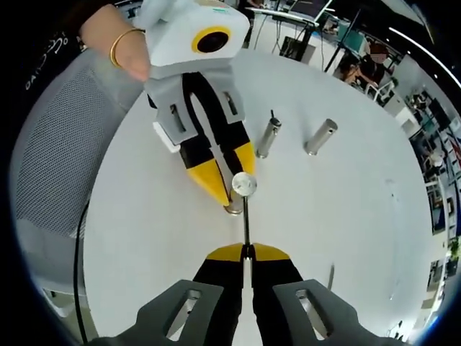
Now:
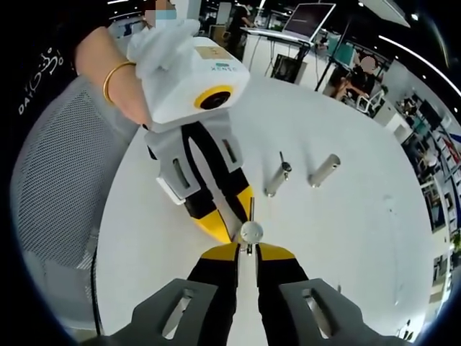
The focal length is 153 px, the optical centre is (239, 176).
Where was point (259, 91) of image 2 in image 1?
[260, 63]
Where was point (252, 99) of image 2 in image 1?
[252, 70]
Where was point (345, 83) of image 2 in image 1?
[354, 70]
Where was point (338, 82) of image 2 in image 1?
[347, 69]
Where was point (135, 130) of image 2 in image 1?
[135, 99]
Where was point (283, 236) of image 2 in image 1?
[273, 198]
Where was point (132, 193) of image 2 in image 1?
[126, 153]
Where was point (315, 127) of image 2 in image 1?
[315, 100]
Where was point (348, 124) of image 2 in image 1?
[352, 103]
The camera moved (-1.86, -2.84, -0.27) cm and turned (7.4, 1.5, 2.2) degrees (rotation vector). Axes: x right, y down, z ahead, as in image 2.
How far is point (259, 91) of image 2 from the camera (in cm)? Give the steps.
Match in image 1: (260, 63)
Lens distortion: too large to triangulate
Depth by eye ≈ 37.5 cm
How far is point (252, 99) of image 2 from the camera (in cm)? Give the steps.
Match in image 1: (252, 70)
Lens distortion: too large to triangulate
Depth by eye ≈ 34.0 cm
